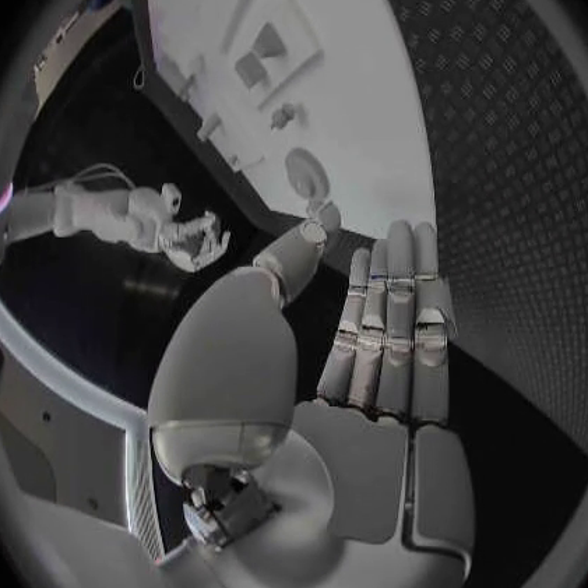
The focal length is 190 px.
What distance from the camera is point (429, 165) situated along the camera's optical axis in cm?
9.5

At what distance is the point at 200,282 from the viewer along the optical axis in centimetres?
135.1

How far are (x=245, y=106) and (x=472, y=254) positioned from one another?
267mm

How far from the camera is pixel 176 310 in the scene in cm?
129.9

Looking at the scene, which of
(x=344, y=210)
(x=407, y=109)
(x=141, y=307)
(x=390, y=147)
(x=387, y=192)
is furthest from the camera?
(x=141, y=307)

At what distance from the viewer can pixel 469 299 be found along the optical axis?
14.4 cm

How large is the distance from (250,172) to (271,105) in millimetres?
215

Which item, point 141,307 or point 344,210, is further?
point 141,307

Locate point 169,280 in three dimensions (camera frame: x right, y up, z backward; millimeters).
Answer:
(-876, 78, -1185)

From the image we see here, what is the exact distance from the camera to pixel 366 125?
0.356 ft

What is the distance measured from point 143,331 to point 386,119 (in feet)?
5.28

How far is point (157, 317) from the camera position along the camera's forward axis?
119.9cm

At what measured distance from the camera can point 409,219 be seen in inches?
5.69

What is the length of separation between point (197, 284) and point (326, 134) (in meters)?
1.43

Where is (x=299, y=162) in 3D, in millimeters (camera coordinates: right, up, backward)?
(5, 113, -187)

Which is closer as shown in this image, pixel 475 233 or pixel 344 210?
pixel 475 233

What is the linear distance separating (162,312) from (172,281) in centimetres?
20.7

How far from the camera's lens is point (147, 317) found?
114.6cm

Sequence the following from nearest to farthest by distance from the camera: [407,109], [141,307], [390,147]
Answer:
[407,109]
[390,147]
[141,307]

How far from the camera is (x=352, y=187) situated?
6.88 inches

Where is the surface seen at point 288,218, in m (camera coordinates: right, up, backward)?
(-0.014, 0.137, -0.419)

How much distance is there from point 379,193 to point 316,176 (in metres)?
0.07

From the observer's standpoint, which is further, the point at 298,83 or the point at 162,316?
the point at 162,316
